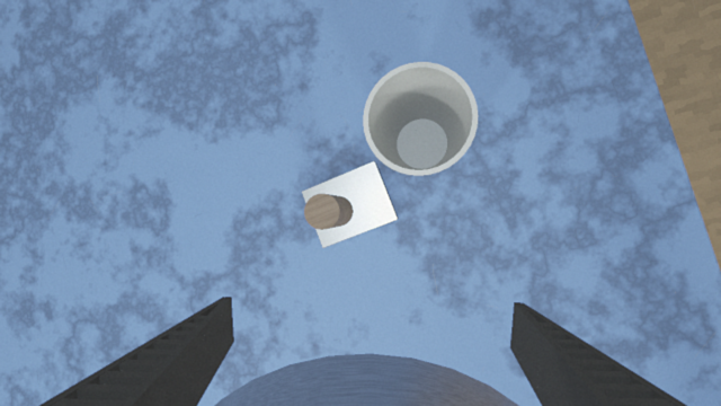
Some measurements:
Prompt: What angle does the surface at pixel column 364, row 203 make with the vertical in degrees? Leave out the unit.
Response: 90

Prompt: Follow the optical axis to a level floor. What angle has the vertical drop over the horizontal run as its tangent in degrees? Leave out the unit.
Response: 81

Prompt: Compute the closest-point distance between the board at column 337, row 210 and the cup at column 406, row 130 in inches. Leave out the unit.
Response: 0.6

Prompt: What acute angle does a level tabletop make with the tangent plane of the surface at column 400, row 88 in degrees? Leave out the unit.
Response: 84

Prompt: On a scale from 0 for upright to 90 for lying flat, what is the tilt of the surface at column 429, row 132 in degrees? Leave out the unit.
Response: 90

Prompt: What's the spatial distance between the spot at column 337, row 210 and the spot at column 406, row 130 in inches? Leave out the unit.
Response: 4.0

